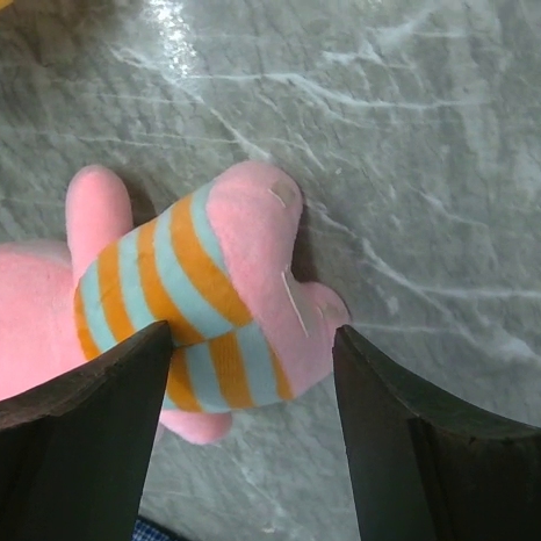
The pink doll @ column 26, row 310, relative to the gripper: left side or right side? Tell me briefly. My answer: left.
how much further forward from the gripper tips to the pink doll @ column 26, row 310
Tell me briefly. Approx. 2.0 centimetres.
